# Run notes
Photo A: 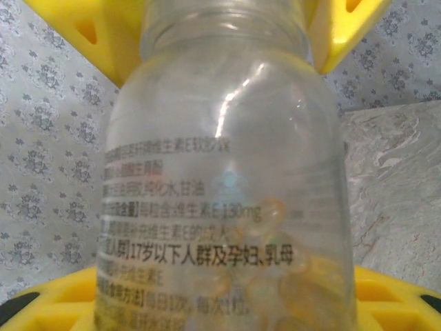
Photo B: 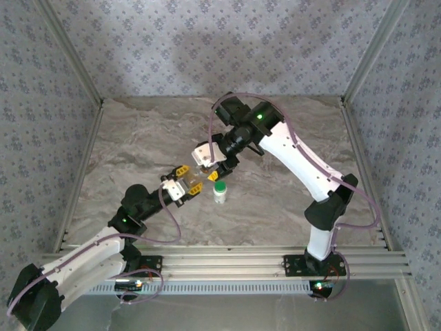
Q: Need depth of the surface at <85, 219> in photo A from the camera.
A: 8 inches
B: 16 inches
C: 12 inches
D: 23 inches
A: D
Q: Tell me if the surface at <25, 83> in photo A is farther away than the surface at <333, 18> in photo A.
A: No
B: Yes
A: B
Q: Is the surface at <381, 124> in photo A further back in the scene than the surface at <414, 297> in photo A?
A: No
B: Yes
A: B
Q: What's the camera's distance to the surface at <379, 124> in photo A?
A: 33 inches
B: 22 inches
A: B
